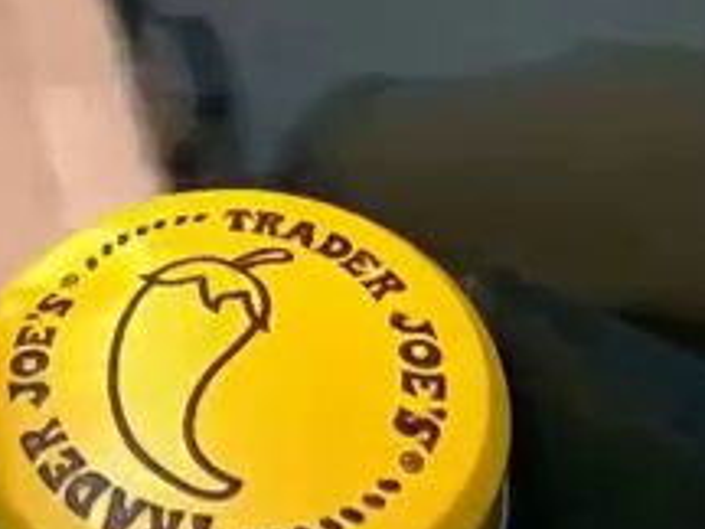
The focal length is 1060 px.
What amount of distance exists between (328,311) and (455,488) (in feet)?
0.057

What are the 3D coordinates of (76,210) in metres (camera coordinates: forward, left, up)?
(0.426, 0.113, 0.021)

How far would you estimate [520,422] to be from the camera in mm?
94

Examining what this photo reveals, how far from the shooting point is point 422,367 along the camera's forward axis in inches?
3.59

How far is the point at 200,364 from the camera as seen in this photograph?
8.8cm

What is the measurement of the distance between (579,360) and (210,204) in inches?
1.35

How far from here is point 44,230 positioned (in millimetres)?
417

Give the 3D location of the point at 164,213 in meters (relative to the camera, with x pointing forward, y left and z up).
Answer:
(0.098, 0.018, 0.005)

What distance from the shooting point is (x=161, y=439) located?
84 mm

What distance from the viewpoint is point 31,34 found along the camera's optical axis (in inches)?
18.33

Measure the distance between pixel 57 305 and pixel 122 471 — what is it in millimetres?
17

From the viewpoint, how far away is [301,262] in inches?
3.77

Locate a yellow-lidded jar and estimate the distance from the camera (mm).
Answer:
(226,448), 85 mm

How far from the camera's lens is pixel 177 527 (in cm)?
8.1
